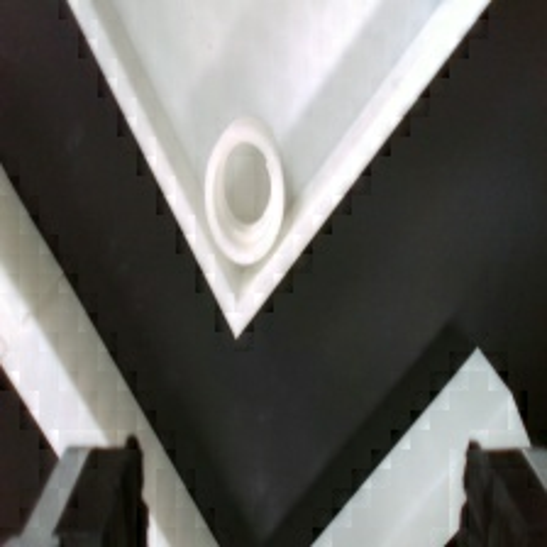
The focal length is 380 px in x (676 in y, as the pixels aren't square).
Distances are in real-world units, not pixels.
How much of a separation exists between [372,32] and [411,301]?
77mm

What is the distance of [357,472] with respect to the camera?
0.21 meters

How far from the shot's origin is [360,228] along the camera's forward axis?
189mm

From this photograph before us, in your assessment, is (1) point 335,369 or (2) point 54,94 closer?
(2) point 54,94

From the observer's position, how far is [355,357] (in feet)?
0.66

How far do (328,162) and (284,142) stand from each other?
2.1 centimetres

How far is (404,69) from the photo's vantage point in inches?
6.24

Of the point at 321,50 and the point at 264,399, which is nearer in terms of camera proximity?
the point at 321,50

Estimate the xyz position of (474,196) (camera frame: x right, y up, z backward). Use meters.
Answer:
(0.096, 0.020, -0.189)

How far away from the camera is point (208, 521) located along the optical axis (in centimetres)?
21.3

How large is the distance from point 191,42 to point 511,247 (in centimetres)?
16.5

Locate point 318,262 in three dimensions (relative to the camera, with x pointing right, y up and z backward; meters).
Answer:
(0.021, 0.002, -0.191)

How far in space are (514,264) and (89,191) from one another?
0.21 meters

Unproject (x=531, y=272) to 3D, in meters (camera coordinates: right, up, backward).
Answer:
(0.129, -0.001, -0.197)

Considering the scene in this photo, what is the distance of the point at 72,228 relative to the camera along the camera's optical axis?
18.3 cm

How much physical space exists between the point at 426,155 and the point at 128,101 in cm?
13.3

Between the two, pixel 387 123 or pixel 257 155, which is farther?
pixel 257 155

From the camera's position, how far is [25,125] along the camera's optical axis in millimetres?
175

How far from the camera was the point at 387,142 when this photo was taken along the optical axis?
0.18m

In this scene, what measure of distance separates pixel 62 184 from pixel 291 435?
0.435 ft

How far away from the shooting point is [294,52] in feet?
0.56
